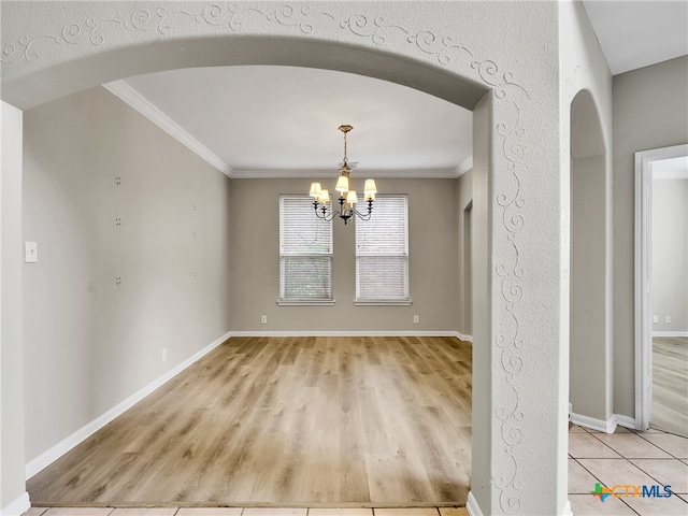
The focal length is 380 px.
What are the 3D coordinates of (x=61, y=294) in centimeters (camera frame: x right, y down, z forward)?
(-187, 24, 251)

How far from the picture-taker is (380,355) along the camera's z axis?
5043 millimetres

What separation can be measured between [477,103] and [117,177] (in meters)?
2.83

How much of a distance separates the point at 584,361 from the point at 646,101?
6.39ft

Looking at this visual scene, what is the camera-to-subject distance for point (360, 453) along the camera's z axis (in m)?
2.45

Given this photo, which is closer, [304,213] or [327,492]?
[327,492]

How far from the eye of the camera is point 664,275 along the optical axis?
237 inches

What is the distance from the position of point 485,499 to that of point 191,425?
215 cm

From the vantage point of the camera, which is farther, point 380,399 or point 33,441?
point 380,399

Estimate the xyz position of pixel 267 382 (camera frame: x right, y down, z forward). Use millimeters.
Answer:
(-793, 1282, 3912)

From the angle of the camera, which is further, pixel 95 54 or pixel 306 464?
pixel 306 464

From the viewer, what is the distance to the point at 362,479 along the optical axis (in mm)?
2150

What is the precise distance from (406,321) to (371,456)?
399 cm

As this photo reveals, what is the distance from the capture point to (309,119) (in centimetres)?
388

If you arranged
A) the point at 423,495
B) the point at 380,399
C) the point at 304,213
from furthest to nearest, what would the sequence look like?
the point at 304,213 → the point at 380,399 → the point at 423,495

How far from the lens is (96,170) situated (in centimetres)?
286

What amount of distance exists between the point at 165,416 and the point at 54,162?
6.65 ft

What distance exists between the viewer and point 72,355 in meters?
2.60

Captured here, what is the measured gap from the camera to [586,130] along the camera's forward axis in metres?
2.65

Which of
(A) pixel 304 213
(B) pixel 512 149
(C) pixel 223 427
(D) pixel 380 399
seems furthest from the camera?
(A) pixel 304 213

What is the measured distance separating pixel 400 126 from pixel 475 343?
2892 mm

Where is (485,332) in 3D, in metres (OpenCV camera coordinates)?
(0.65, 0.34, 1.74)

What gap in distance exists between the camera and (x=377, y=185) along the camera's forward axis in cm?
625
